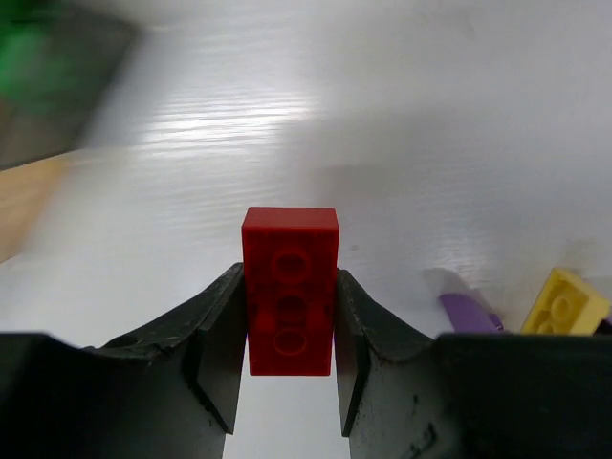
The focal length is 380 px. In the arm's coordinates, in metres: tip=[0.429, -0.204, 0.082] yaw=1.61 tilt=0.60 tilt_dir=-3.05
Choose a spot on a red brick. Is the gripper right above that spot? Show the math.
Red brick: at (290, 296)
Spot straight below the gripper: (290, 275)
Gap right in the image ≈ 0.001 m
Gap up in the image ≈ 0.001 m
Image right, in the arm's axes = (cos(yaw), sin(yaw)) = (cos(1.61), sin(1.61)) = (-0.039, 0.999)
Image up, in the arm's axes = (-sin(yaw), cos(yaw)) = (-0.999, -0.039)
Move = gap right × image right + gap up × image up = 0.001 × (-0.039, 0.999) + 0.001 × (-0.999, -0.039) = (-0.001, 0.001) m
New position = tip + move = (0.429, -0.204) + (-0.001, 0.001) = (0.428, -0.203) m
Length of the move = √((-0.001)² + 0.001²) = 0.001 m
Lined up (within 0.02 m)? 0.001 < 0.02, so yes
